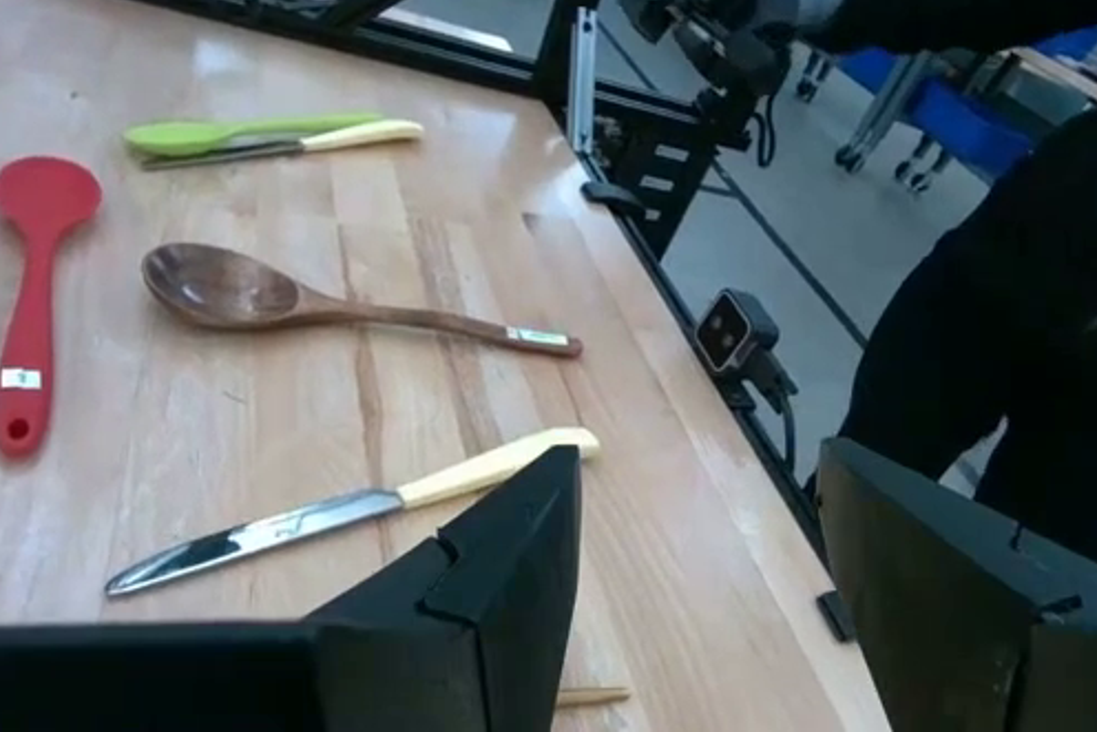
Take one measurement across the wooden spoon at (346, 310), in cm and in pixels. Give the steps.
Actual span: about 22.9 cm
Opposite edges: (142, 276), (581, 349)
Apparent span = sqrt((581 - 142)^2 + (349 - 276)^2) = 445 px
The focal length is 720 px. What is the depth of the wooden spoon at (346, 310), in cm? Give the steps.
Distance from the camera = focal length * actual span / apparent span = 720 * 22.9 / 445 = 37.1 cm
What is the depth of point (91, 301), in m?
0.34
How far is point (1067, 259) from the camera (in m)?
0.62
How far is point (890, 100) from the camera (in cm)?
367.8
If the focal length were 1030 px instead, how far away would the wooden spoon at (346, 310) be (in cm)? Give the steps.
Distance from the camera = focal length * actual span / apparent span = 1030 * 22.9 / 445 = 53.0 cm
